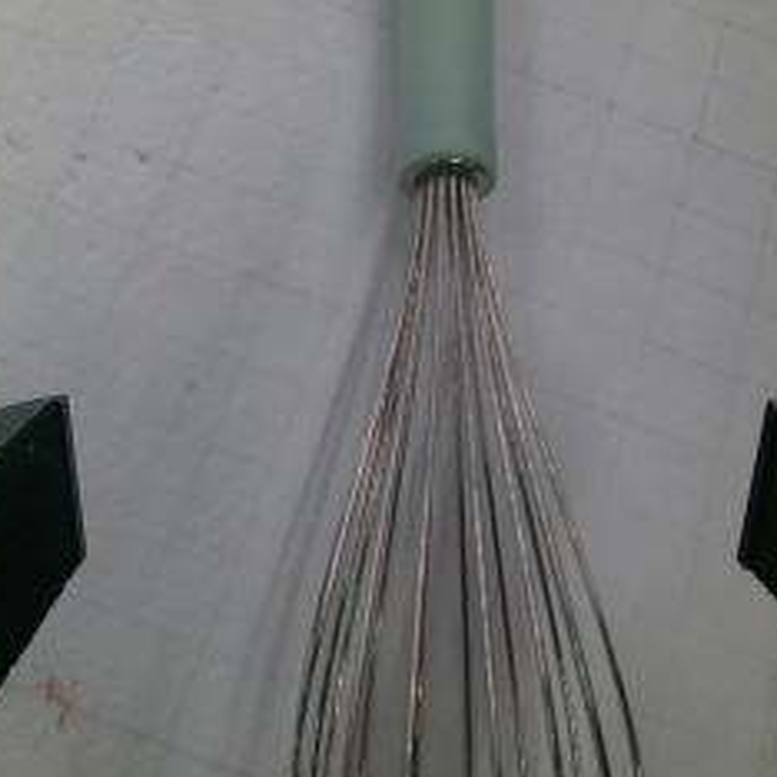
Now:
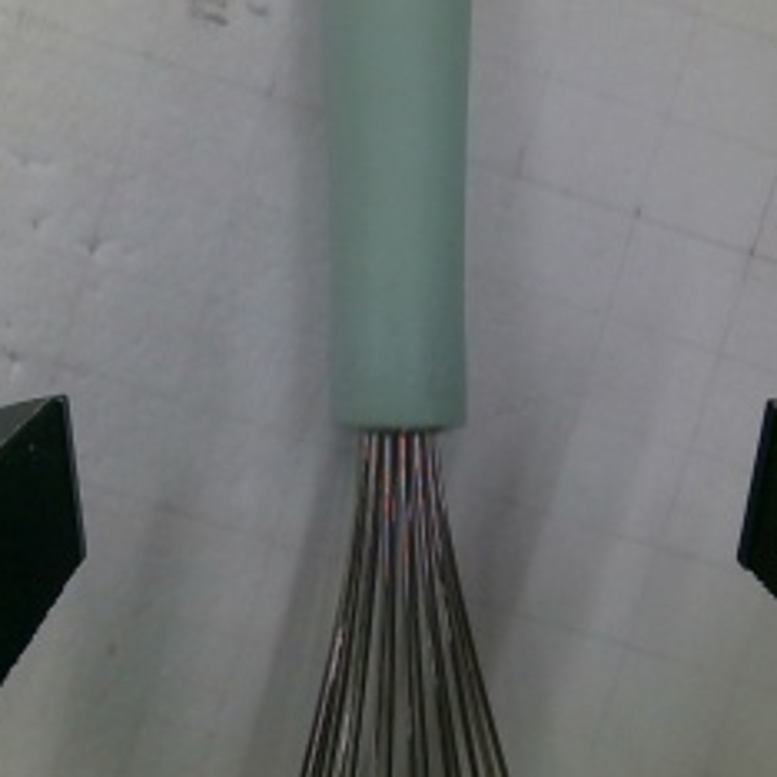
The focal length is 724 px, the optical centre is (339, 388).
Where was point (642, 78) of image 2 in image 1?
[609, 24]
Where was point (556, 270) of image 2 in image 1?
[554, 135]
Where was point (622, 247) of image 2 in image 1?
[601, 125]
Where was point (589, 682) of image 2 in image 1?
[594, 447]
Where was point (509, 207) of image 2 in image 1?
[519, 92]
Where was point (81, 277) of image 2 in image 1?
[202, 106]
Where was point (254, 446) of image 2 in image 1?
[323, 234]
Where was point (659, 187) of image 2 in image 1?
[625, 90]
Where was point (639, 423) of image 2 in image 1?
[621, 246]
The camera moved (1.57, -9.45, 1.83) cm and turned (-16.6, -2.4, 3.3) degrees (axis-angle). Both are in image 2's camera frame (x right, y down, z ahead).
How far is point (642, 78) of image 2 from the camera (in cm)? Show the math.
Same point in image 1: (609, 24)
Lens distortion: small
With the camera's turn undone = (609, 24) rotated by (16.6, 2.4, -3.3) degrees = (679, -327)
Disparity in y = -327 − 78 = -405 px
Pixels from centre = -327 − 388 = -715 px
Depth = (focal length × move down − pixels from centre × move ahead) / disparity = (724 × (-9.45) − (-715) × 1.83) / (-405) = (-6841.8 − (-1308.45)) / (-405) = -5533.35 / (-405) = 13.7 cm
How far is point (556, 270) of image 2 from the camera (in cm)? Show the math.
Same point in image 1: (554, 135)
Lens distortion: small
With the camera's turn undone = (554, 135) rotated by (16.6, 2.4, -3.3) degrees = (603, -158)
Disparity in y = -158 − 270 = -428 px
Pixels from centre = -158 − 388 = -546 px
Depth = (focal length × move down − pixels from centre × move ahead) / disparity = (724 × (-9.45) − (-546) × 1.83) / (-428) = (-6841.8 − (-999.18)) / (-428) = -5842.62 / (-428) = 13.7 cm
